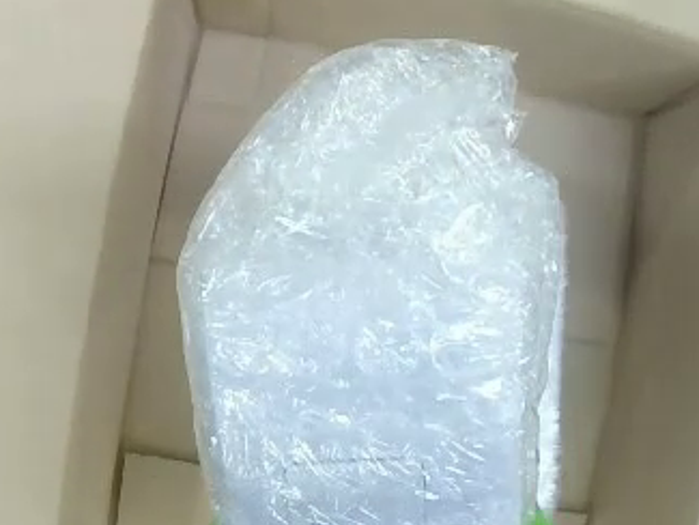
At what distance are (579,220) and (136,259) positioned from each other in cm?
22.6

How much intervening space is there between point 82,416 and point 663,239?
0.920 ft

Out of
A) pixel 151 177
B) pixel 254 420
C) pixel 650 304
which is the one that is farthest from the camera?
pixel 650 304

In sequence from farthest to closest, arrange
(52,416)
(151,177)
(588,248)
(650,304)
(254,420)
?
(588,248) > (650,304) > (151,177) > (52,416) > (254,420)

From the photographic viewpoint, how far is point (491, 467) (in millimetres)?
109

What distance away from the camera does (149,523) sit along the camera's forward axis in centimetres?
36.6

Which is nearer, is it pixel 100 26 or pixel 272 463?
pixel 272 463

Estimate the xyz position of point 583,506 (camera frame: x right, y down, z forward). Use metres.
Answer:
(0.127, 0.129, 0.390)

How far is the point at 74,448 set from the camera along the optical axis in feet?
0.893

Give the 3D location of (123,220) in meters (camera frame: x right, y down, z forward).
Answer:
(-0.090, -0.017, 0.301)

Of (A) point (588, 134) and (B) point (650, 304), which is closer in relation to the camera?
(B) point (650, 304)

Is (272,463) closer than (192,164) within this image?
Yes

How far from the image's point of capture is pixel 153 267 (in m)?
0.375

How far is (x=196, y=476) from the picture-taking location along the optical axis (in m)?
0.370

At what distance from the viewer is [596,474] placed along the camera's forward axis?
0.388 metres

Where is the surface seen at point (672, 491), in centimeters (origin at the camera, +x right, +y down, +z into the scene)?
(14.4, 10.0, 31.6)

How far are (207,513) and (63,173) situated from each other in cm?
19.0

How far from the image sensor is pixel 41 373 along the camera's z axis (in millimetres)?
265

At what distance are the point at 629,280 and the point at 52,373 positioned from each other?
29.0 centimetres

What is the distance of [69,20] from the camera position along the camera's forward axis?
10.70 inches

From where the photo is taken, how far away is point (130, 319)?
35.0cm

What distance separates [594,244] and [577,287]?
0.025 meters

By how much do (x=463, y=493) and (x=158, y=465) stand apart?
289mm
